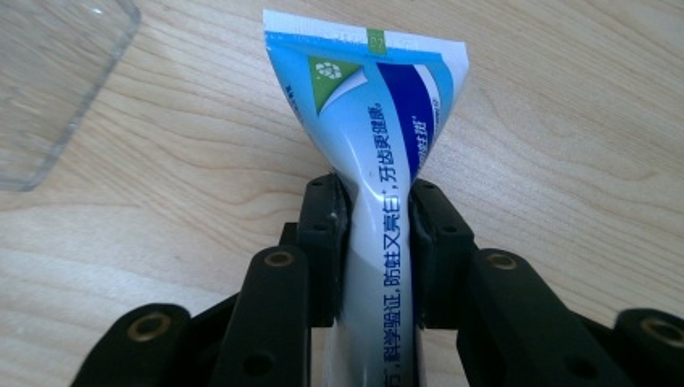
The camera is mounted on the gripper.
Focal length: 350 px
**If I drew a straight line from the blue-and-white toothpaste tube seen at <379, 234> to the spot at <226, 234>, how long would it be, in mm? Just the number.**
71

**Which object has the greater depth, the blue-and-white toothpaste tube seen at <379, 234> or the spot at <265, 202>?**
spot at <265, 202>

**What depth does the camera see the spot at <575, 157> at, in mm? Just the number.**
136

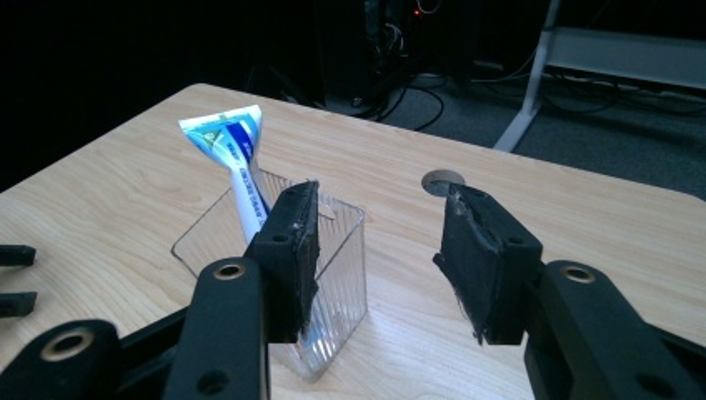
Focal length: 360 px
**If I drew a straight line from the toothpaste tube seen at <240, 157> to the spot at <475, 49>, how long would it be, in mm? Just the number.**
1446

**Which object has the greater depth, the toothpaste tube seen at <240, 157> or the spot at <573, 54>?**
spot at <573, 54>

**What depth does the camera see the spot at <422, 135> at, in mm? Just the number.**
496

